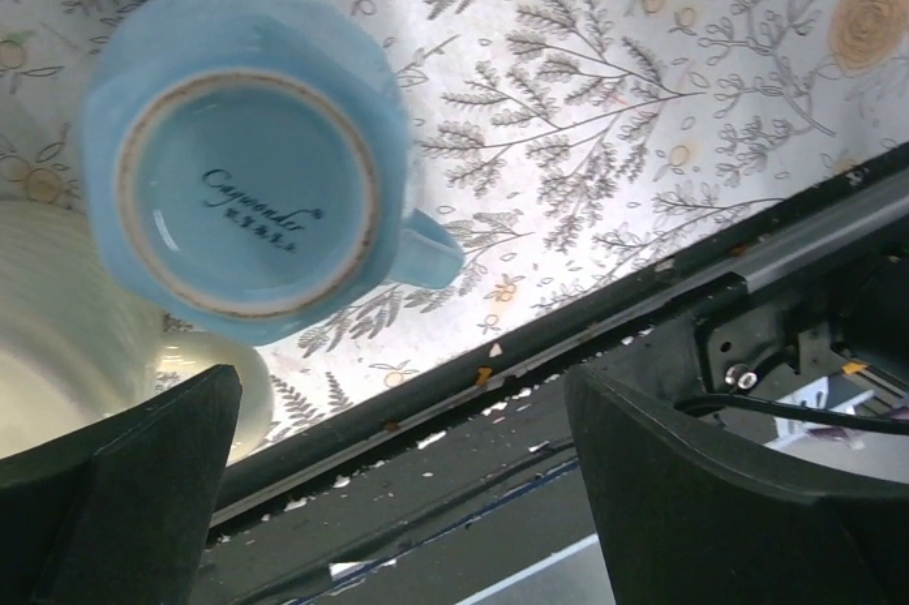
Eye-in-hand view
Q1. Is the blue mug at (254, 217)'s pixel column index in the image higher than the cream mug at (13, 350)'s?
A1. yes

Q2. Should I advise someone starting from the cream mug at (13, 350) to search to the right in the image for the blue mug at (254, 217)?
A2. yes

